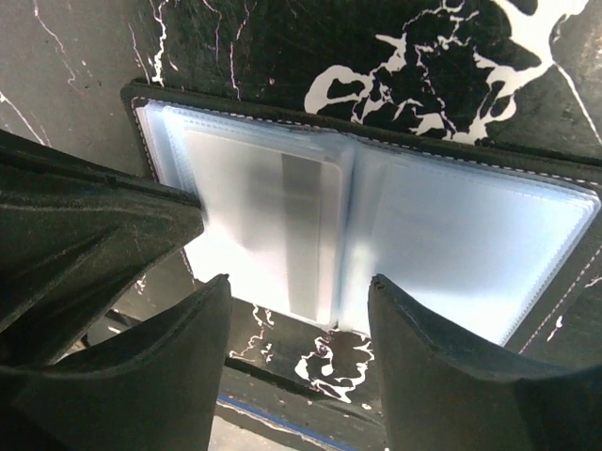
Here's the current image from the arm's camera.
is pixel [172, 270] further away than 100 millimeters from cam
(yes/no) Yes
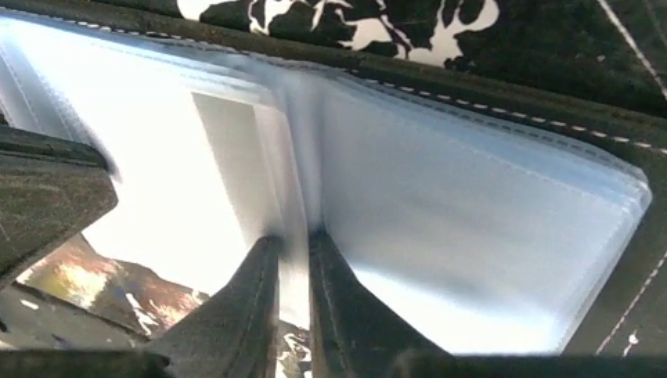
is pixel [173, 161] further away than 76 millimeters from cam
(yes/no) Yes
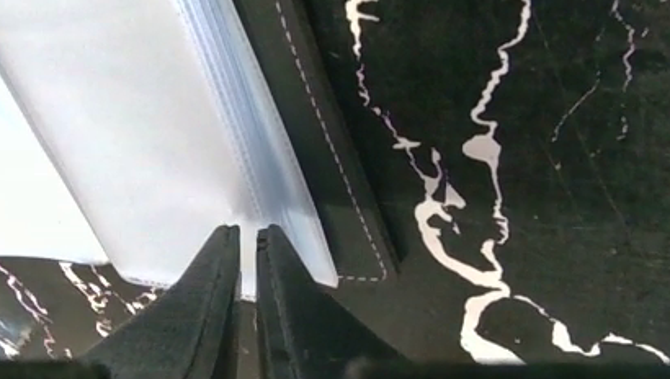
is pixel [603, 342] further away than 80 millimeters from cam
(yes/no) Yes
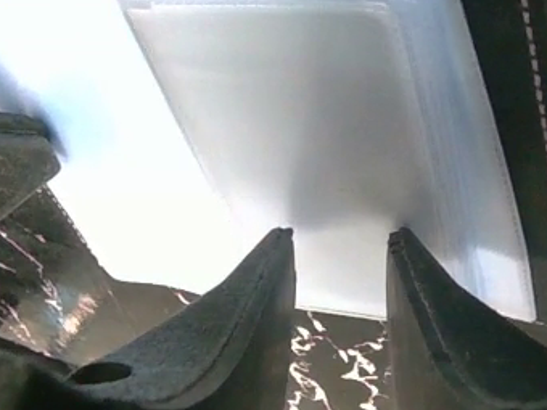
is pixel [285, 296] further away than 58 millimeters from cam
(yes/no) Yes
